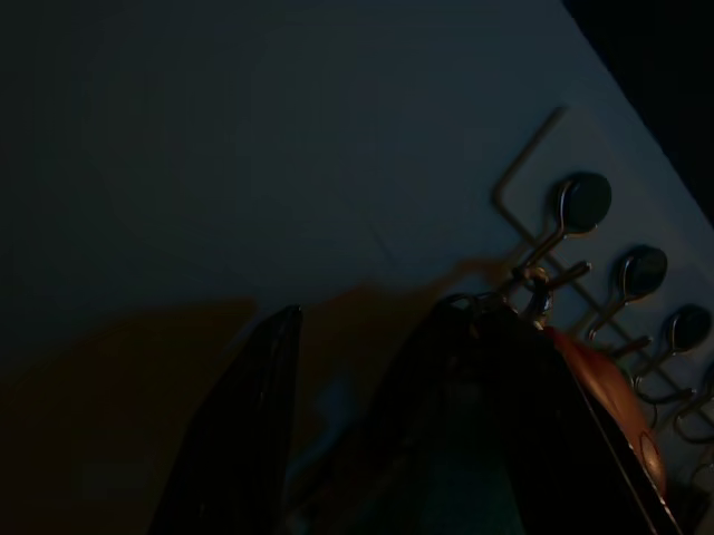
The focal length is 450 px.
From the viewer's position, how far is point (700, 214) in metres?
0.180

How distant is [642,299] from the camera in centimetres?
18.5

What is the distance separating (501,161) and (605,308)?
8.2 cm

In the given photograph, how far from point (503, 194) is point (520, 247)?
0.021 metres

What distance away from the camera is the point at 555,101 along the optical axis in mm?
147

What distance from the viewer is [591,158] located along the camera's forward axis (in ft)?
0.513

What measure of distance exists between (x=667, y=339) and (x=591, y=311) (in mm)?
51

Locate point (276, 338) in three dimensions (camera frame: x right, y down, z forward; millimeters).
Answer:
(-17, 15, 93)

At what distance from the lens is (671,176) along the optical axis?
170 mm

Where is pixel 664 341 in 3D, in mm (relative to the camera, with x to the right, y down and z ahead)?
(139, 33, 197)

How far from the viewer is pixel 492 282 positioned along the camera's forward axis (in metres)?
0.158

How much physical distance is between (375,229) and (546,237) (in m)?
0.065

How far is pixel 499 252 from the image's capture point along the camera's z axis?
15.5 centimetres

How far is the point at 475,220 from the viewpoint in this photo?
0.491 feet

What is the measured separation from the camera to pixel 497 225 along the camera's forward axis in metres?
0.152

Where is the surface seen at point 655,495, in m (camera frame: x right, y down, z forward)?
(0.043, 0.033, 0.063)

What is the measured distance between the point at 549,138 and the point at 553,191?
0.018m
